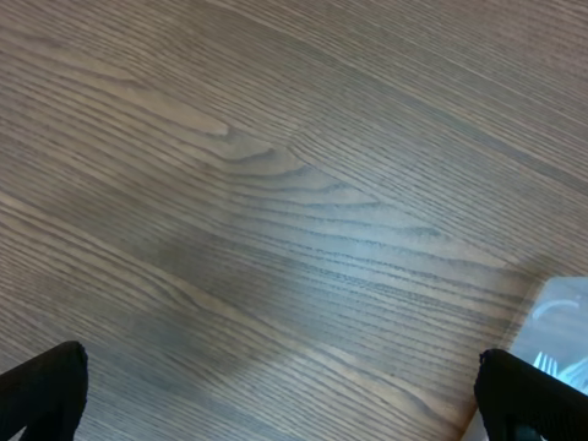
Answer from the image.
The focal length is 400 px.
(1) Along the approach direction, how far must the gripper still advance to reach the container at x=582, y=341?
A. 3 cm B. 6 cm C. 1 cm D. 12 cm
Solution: D
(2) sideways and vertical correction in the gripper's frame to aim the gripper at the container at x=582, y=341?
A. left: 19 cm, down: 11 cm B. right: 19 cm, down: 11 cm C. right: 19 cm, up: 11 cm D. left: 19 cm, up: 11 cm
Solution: B
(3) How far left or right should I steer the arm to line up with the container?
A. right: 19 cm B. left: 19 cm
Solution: A
